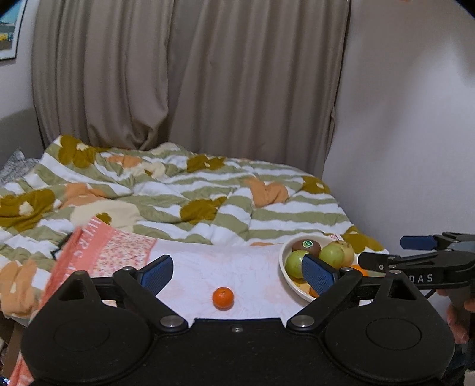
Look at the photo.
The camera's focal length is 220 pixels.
Which is closer: the pink patterned towel, the small tangerine?
The small tangerine

Does the small tangerine measure less than 20mm from side to side?
No

